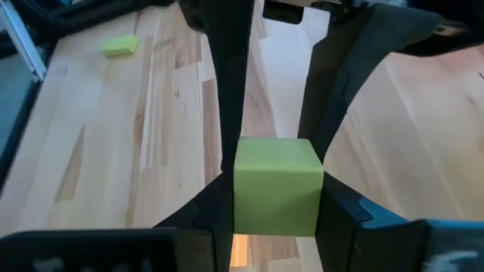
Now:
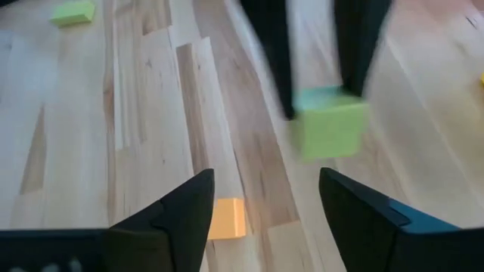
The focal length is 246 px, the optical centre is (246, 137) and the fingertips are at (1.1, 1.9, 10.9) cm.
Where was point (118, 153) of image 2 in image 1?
[141, 172]
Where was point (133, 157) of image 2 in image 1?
[153, 178]
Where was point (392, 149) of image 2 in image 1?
[394, 195]
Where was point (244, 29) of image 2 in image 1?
[265, 70]
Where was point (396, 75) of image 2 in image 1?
[404, 124]
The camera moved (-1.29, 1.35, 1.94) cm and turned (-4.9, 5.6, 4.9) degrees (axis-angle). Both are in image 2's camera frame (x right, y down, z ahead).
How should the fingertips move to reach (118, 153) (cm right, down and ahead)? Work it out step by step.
In image 1: (141, 172)
Lens distortion: small
Without the rotation = (141, 172) rotated by (4.9, -5.6, -4.9) degrees = (115, 162)
Disparity in y = 162 - 153 = 9 px, too small to triangulate
Estimated depth ≈ 26.9 cm
Right of the camera ≈ -14.2 cm
Down from the camera ≈ 1.8 cm
Offset = (right, down, depth) - fingertips = (-14.2, 1.8, 26.9) - (1.1, 1.9, 10.9) = (-15.3, -0.1, 16.0) cm
Between the fingers? no
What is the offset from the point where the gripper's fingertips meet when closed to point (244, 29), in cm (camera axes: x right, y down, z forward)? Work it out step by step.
In image 1: (265, 70)
Lens distortion: small
Without the rotation = (265, 70) rotated by (4.9, -5.6, -4.9) degrees = (234, 47)
Disparity in y = 47 - 29 = 18 px
Pixels from centre = 47 - 137 = -90 px
Depth = (focal length · move down - pixels from centre · move ahead) / disparity = (246 · 1.35 - (-90) · 1.94) / 18 = (332.1 - (-174.6)) / 18 = 506.7 / 18 = 28.1 cm
Right of the camera = (x - centre x) · depth / focal length = (244 - 246) · 28.1 / 246 = -0.2 cm
Down from the camera = (y - centre y) · depth / focal length = (29 - 137) · 28.1 / 246 = -12.3 cm
Offset = (right, down, depth) - fingertips = (-0.2, -12.3, 28.1) - (1.1, 1.9, 10.9) = (-1.3, -14.2, 17.2) cm
Between the fingers? no
